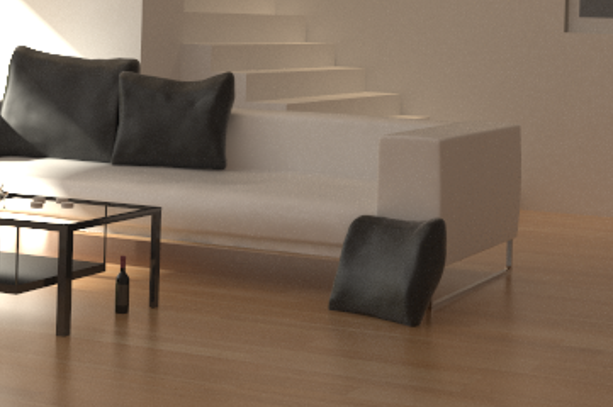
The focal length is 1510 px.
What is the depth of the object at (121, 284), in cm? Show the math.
Edge pixels: (122, 254), (122, 314)
Actual span ≈ 24.6 cm
Span in the image = 314 − 254 = 60 px
Depth = focal length × actual span ÷ span in the image = 1510 × 24.6 ÷ 60 = 619.1 cm
